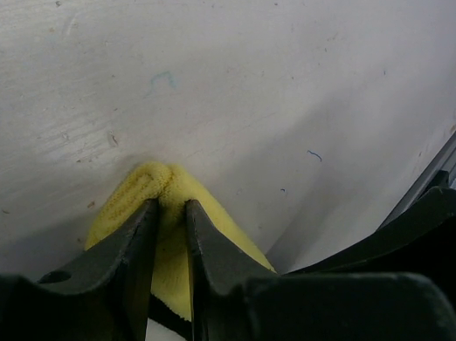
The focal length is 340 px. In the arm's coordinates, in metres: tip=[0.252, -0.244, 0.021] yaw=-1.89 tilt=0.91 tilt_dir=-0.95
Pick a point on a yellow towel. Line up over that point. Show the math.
Yellow towel: pixel (155, 180)
Spot straight below the gripper: (165, 202)
Gap right in the picture ≈ -0.004 m
Gap up in the picture ≈ 0.010 m
Picture right, in the arm's axes = (cos(yaw), sin(yaw)) = (cos(-1.89), sin(-1.89)) = (-0.314, -0.949)
Picture up, in the arm's axes = (-sin(yaw), cos(yaw)) = (0.949, -0.314)
Move = gap right · picture right + gap up · picture up = -0.004 · (-0.314, -0.949) + 0.010 · (0.949, -0.314) = (0.011, 0.001) m
Target = tip + move = (0.252, -0.244) + (0.011, 0.001) = (0.263, -0.243) m
Length of the move = √(0.011² + 0.001²) = 0.011 m
Lined up before the move (within 0.02 m)? 0.011 < 0.02, so yes
